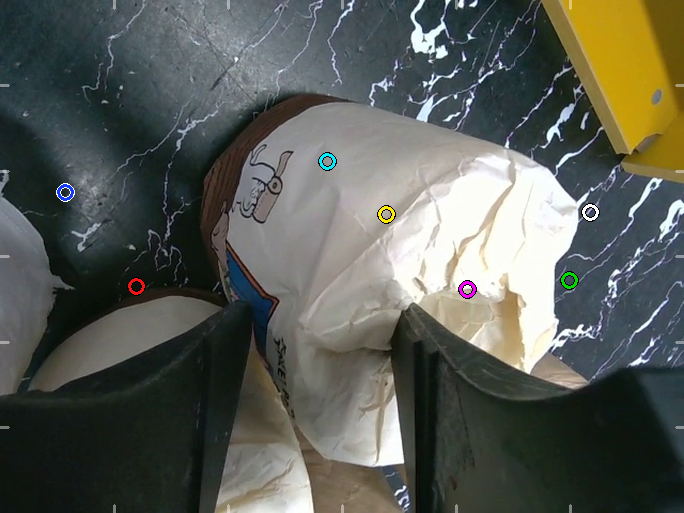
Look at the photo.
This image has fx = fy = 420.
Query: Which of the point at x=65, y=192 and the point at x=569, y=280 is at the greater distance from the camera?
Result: the point at x=569, y=280
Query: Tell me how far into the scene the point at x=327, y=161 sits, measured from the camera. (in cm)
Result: 13.1 cm
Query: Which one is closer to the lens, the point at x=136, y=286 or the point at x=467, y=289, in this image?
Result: the point at x=467, y=289
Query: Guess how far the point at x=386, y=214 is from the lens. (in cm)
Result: 11.4 cm
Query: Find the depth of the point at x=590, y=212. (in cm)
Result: 32.5 cm
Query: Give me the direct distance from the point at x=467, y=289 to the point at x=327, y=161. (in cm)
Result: 5.8 cm
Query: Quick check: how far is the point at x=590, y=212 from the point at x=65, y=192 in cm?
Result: 34.6 cm
